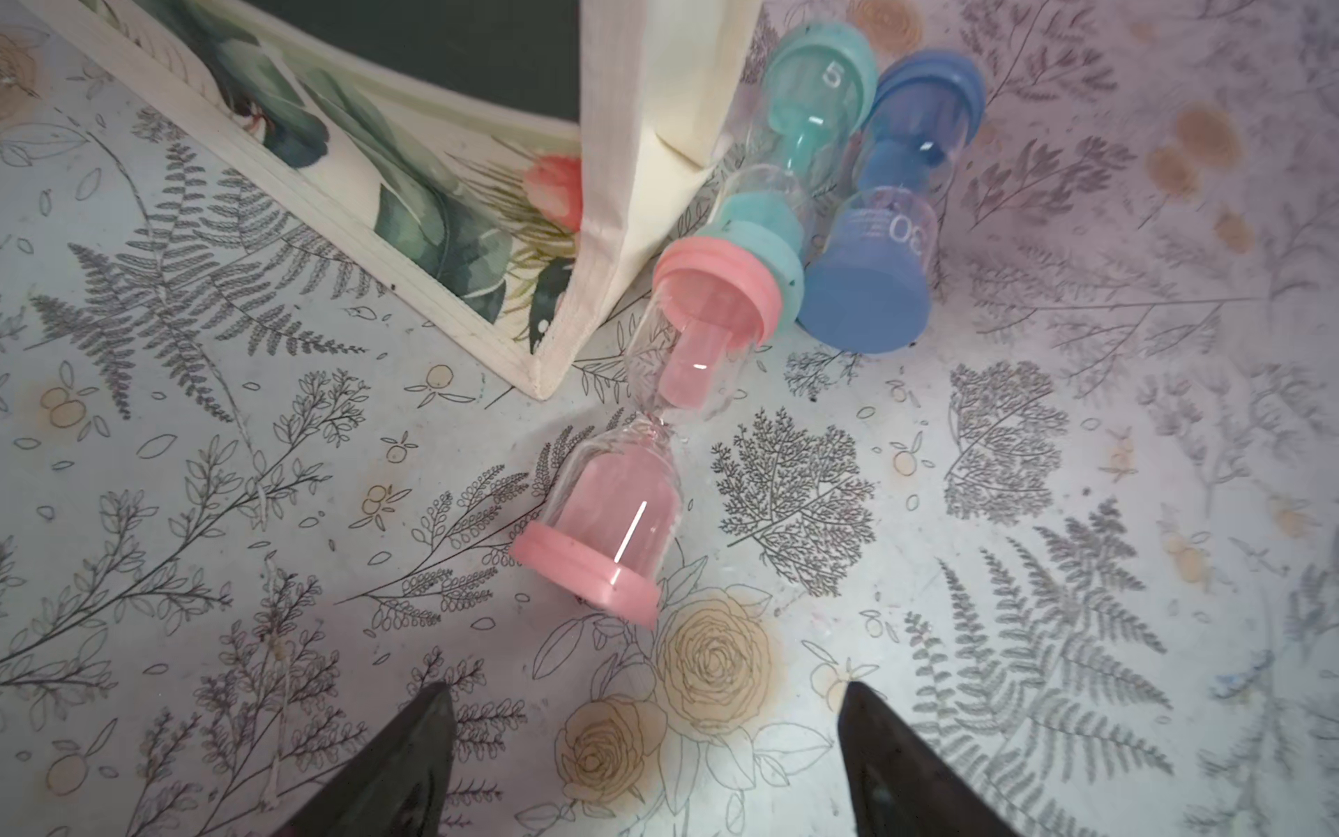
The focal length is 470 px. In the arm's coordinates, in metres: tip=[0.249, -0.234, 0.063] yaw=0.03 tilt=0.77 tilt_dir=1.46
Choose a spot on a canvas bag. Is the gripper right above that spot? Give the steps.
Canvas bag: pixel (499, 172)
Going straight down, the gripper lands at: (631, 659)
Gap right in the picture ≈ -0.040 m
Gap up in the picture ≈ 0.116 m
Picture right, in the arm's axes = (cos(yaw), sin(yaw)) = (cos(0.03), sin(0.03)) = (1.000, 0.030)
Picture up, in the arm's axes = (-sin(yaw), cos(yaw)) = (-0.030, 1.000)
Move = gap right · picture right + gap up · picture up = -0.040 · (1.000, 0.030) + 0.116 · (-0.030, 1.000) = (-0.043, 0.115) m
Goal = tip + move = (0.249, -0.234) + (-0.043, 0.115) = (0.206, -0.119) m
Length of the move = √((-0.043)² + 0.115²) = 0.123 m
Lined up (within 0.02 m)? 0.123 ≥ 0.02, so no
